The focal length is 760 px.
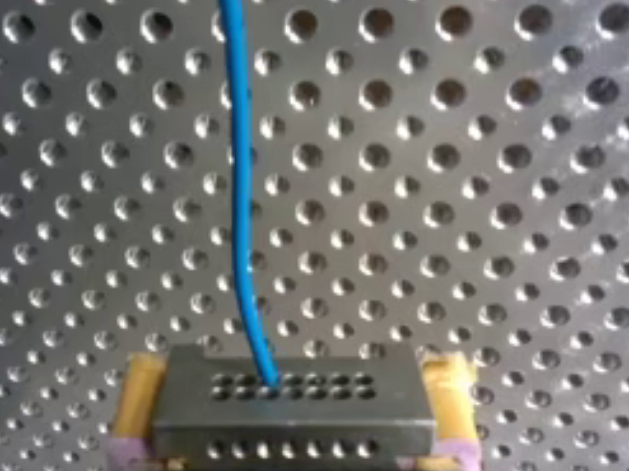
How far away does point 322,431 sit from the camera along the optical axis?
0.350 feet

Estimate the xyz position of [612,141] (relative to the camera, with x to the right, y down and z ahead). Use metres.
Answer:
(0.083, -0.026, 0.220)

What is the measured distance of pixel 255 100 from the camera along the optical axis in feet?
0.73

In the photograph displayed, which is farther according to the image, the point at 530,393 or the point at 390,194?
the point at 530,393

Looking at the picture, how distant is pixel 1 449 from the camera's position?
1.079 ft

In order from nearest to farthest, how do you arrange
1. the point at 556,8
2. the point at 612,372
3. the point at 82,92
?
the point at 556,8, the point at 82,92, the point at 612,372

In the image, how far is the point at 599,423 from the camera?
28.4 centimetres

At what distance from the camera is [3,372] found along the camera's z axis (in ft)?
0.98

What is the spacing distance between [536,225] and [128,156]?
127 mm

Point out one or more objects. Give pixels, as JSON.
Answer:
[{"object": "metal connector", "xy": [296, 403]}]

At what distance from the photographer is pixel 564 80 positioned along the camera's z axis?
0.21 metres

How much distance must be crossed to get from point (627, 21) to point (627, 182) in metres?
0.05

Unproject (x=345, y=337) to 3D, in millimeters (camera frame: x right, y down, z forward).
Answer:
(11, 36, 273)

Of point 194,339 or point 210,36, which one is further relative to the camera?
point 194,339

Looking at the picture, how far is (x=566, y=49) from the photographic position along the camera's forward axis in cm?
21.0

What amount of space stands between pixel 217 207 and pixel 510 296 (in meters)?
0.10

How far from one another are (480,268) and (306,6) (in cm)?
10.0

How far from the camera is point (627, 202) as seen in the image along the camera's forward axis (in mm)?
231
